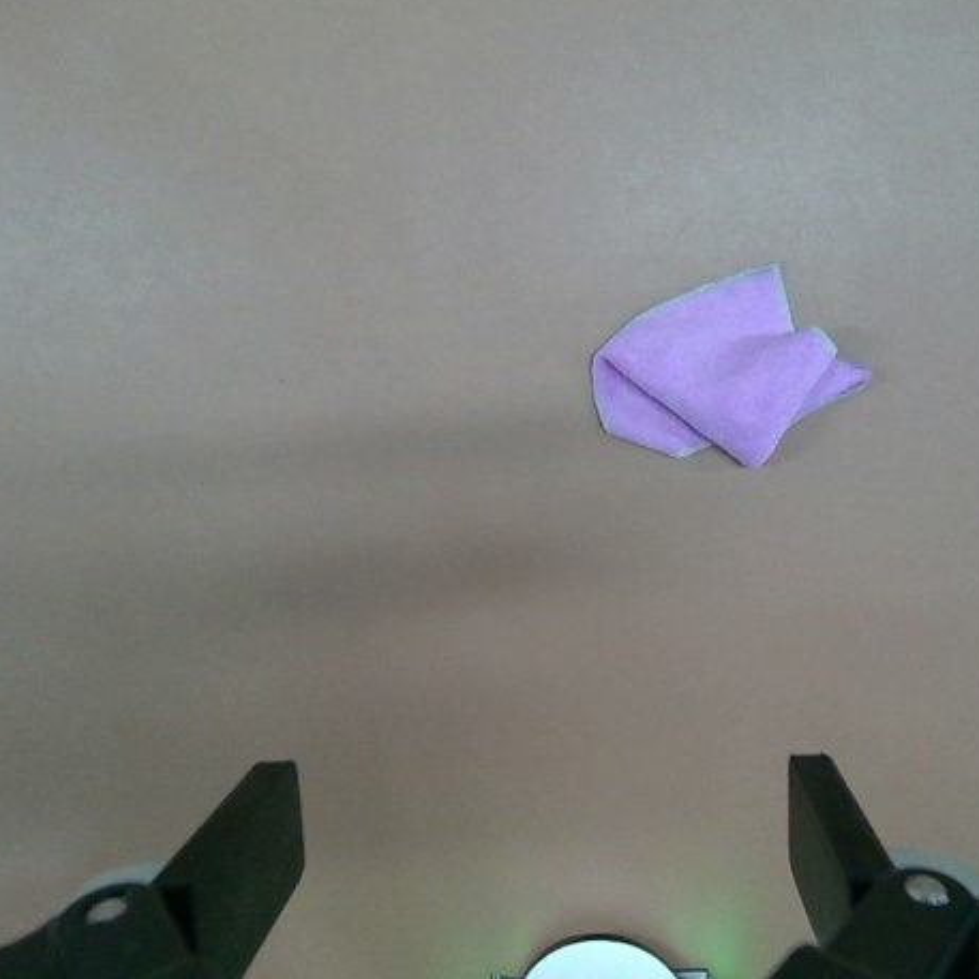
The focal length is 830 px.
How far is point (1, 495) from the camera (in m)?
0.63
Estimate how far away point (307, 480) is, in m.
0.63
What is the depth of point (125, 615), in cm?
64.9
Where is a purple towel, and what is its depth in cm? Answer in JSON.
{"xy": [714, 367], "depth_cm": 58.6}
